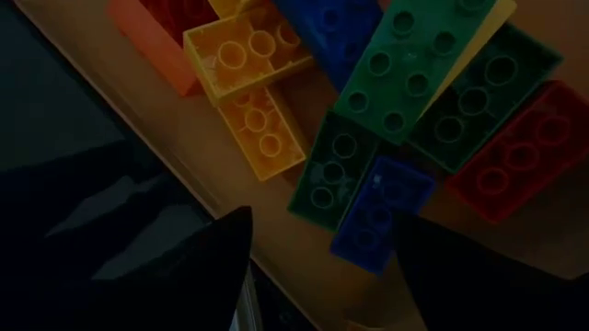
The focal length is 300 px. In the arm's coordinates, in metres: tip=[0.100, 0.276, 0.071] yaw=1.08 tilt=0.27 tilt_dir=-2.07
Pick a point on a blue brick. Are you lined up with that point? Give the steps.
Blue brick: pixel (398, 188)
Where the gripper would land: (344, 166)
Offset right in the image ≈ 0.028 m
Offset up in the image ≈ -0.008 m
Image right, in the arm's axes = (cos(yaw), sin(yaw)) = (cos(1.08), sin(1.08)) = (0.471, 0.882)
Image up, in the arm's axes = (-sin(yaw), cos(yaw)) = (-0.882, 0.471)
Move = offset right × image right + offset up × image up = 0.028 × (0.471, 0.882) + (-0.008) × (-0.882, 0.471) = (0.020, 0.021) m
New position = tip + move = (0.100, 0.276) + (0.020, 0.021) = (0.120, 0.297) m
Distance to move = √(0.020² + 0.021²) = 0.029 m
Lined up (within 0.02 m)? 0.029 ≥ 0.02, so no
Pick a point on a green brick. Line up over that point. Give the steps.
Green brick: pixel (513, 62)
Where the gripper would land: (344, 166)
Offset right in the image ≈ 0.069 m
Offset up in the image ≈ 0.054 m
Image right, in the arm's axes = (cos(yaw), sin(yaw)) = (cos(1.08), sin(1.08)) = (0.471, 0.882)
Image up, in the arm's axes = (-sin(yaw), cos(yaw)) = (-0.882, 0.471)
Move = offset right × image right + offset up × image up = 0.069 × (0.471, 0.882) + 0.054 × (-0.882, 0.471) = (-0.015, 0.086) m
New position = tip + move = (0.100, 0.276) + (-0.015, 0.086) = (0.085, 0.362) m
Distance to move = √((-0.015)² + 0.086²) = 0.087 m
Lined up to begin with (within 0.02 m)? 0.087 ≥ 0.02, so no
